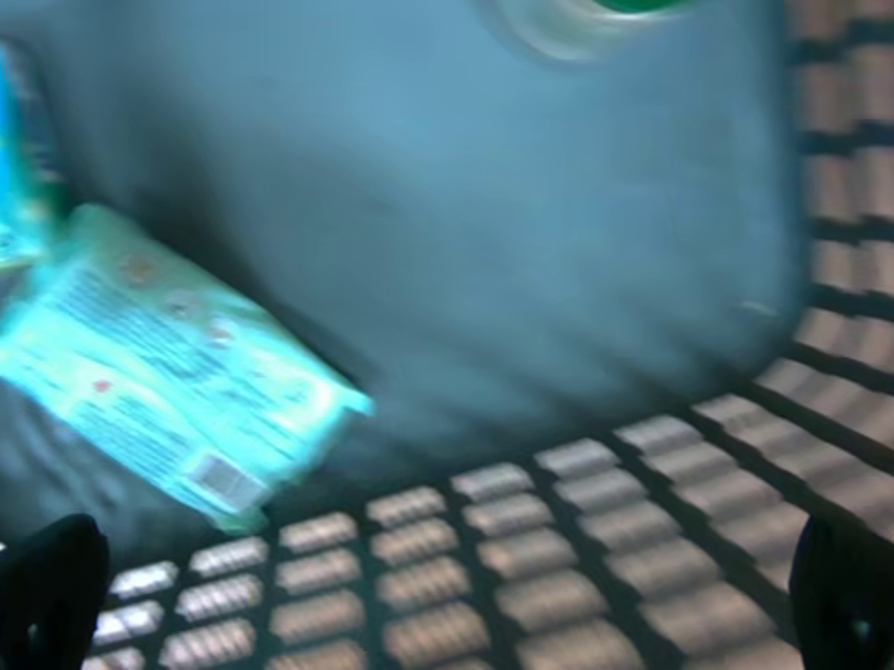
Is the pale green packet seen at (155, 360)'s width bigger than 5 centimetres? yes
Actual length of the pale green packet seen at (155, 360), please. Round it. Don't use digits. twelve centimetres
